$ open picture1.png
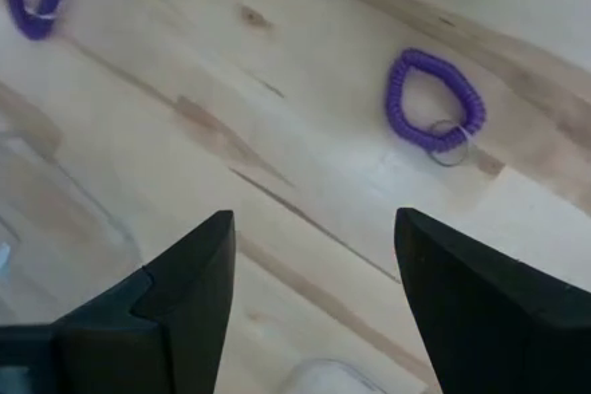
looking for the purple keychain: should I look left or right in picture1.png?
left

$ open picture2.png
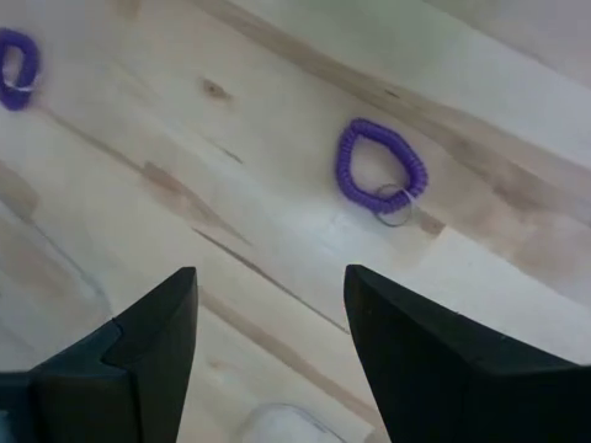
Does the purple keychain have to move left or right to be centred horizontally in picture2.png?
right

